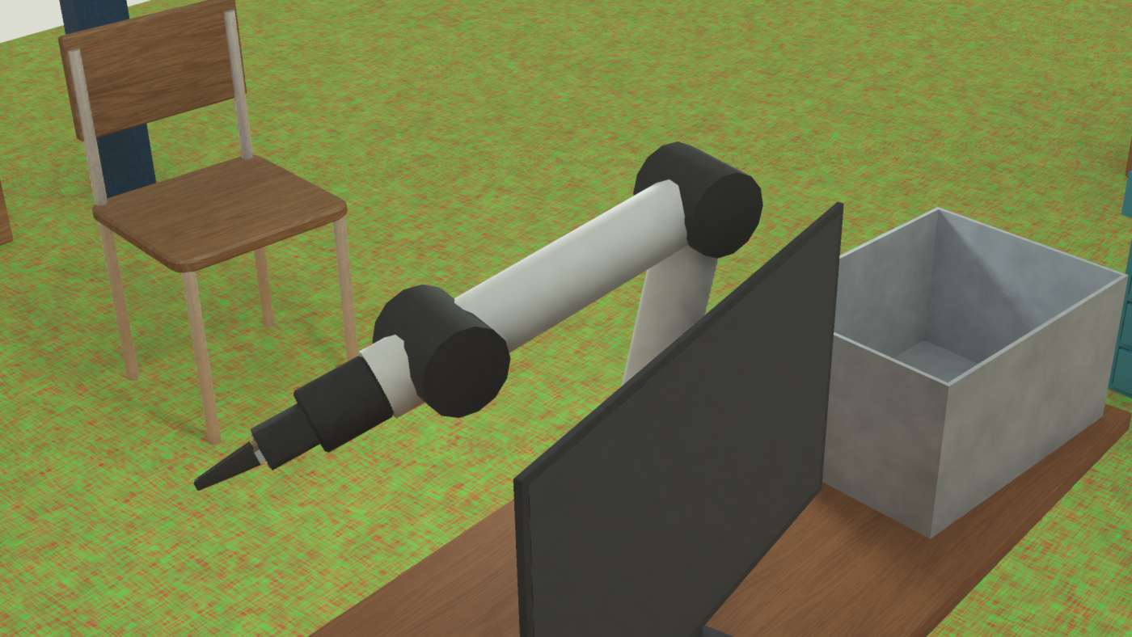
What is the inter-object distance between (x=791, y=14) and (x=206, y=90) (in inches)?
122.18

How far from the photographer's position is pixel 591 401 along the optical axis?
3.496 metres

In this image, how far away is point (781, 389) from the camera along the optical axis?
1.586 meters

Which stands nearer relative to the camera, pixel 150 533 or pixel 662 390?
pixel 662 390

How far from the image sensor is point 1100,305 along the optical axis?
195.9cm

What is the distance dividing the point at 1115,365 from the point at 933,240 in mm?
1485

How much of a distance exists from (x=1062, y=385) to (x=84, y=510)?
2061 mm

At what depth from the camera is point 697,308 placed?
64.99 inches

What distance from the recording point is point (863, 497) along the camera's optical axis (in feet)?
6.300

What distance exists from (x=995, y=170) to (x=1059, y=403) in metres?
2.768

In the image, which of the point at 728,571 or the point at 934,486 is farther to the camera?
the point at 934,486

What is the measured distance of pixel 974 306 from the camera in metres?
2.184

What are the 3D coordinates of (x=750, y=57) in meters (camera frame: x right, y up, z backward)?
(0.678, 0.956, -5.544)

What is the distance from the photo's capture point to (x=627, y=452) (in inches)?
51.60

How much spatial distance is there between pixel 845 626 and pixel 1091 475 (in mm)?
1683

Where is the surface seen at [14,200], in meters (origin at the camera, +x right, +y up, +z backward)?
(-1.656, 0.354, -4.542)

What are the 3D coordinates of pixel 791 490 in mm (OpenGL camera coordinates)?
(253, -193, -1694)

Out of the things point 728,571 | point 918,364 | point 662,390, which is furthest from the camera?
point 918,364

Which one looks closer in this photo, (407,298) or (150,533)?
(407,298)

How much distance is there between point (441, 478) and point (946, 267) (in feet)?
4.546

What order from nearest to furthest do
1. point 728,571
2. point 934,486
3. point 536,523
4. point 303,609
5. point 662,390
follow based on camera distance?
point 536,523
point 662,390
point 728,571
point 934,486
point 303,609

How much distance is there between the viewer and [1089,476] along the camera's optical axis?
319.9 centimetres

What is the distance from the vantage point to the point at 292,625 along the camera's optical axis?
2827 millimetres
